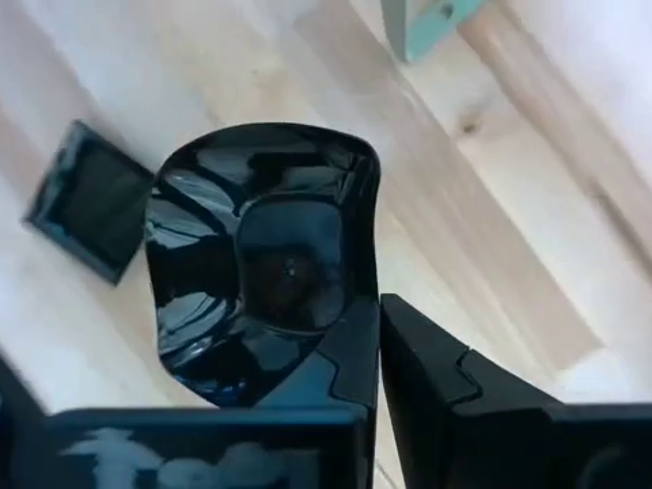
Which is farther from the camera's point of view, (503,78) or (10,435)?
(10,435)

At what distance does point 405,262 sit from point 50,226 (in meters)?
0.185

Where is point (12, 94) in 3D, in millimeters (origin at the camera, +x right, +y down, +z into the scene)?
(-169, -81, 246)

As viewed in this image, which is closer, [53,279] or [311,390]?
[311,390]

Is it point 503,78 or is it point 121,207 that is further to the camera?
point 121,207

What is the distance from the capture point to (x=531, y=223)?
202 mm

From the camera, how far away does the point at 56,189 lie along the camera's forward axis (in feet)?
0.765

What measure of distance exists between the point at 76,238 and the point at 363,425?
0.240 meters

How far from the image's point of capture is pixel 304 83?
0.708ft

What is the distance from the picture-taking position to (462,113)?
20.3 centimetres

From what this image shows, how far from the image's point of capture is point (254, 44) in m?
0.218

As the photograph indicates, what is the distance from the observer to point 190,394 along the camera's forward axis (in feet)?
0.801

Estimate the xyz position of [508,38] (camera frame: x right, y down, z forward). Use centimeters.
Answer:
(8.3, -9.3, 19.6)

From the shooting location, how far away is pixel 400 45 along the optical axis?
20.5 centimetres

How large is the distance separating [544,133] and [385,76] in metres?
0.078

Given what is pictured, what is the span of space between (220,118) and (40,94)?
0.103 m

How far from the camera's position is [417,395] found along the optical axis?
7.5 centimetres
